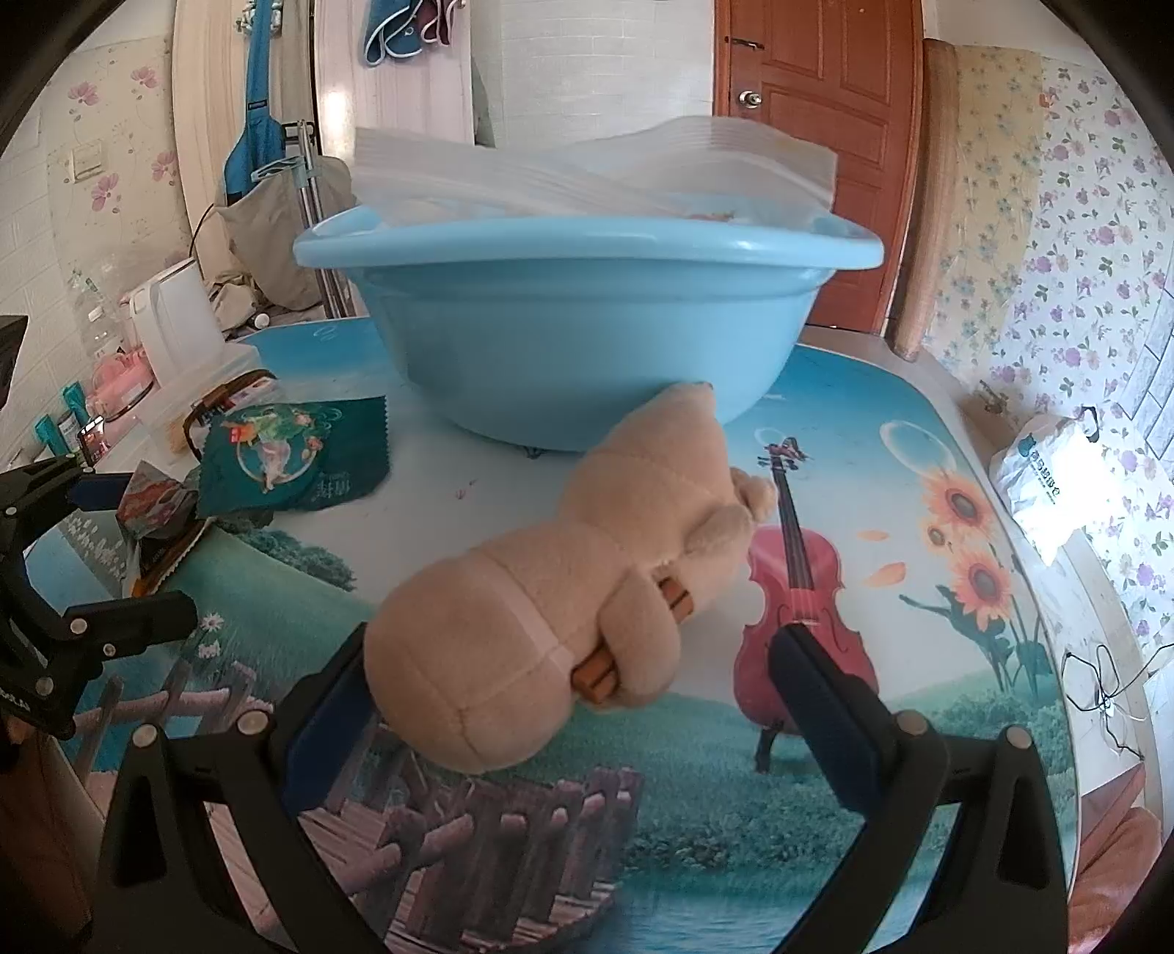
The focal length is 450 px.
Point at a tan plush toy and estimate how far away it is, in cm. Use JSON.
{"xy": [483, 654], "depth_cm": 7.1}
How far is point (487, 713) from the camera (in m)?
0.068
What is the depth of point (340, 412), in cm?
17.3
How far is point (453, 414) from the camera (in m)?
0.170
